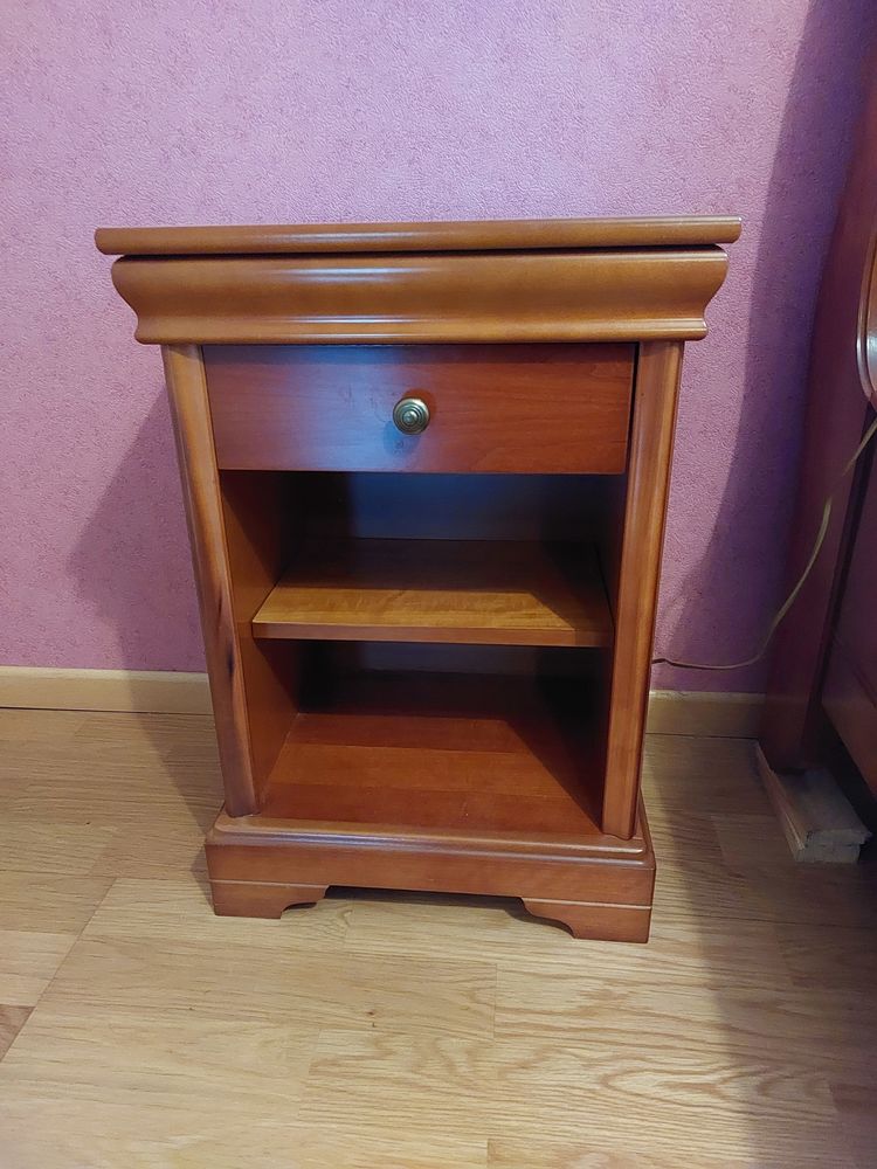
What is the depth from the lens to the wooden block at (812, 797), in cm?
106.0
